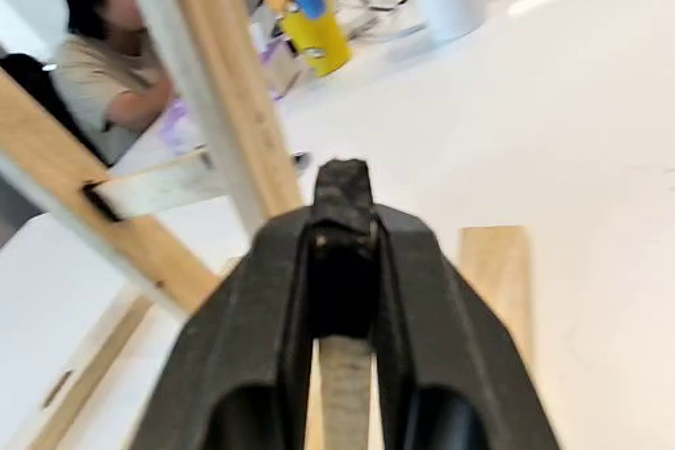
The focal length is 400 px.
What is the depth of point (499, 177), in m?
0.276
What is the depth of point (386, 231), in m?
0.082
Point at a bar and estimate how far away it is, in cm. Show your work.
Pixel: (344, 396)
Opposite edges: (322, 417), (369, 417)
Size in the image = 369 - 322 = 47 px
Actual size ≈ 1.1 cm
Depth = focal length × actual size / size in the image = 400 × 1.1 / 47 = 9.4 cm
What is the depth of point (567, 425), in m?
0.161
